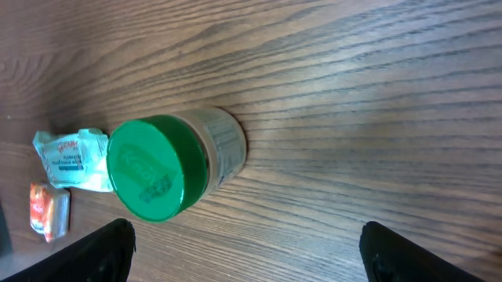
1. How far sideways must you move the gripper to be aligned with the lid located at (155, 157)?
Left: 2.1 inches
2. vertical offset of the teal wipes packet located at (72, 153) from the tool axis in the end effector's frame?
Down: 2.4 inches
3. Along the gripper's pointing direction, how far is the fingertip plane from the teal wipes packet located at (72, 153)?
7.1 inches
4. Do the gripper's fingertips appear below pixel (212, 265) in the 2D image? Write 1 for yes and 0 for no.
0
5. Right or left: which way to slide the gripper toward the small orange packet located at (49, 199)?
Left
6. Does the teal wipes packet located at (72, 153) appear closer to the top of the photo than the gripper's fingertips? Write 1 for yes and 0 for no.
1
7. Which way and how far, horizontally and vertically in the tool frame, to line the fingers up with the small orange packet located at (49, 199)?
Left: 10.4 inches and down: 5.4 inches
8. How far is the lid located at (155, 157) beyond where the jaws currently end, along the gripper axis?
2.2 inches
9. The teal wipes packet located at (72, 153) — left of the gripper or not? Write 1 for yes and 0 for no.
1
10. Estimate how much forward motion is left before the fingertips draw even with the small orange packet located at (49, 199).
7.7 inches
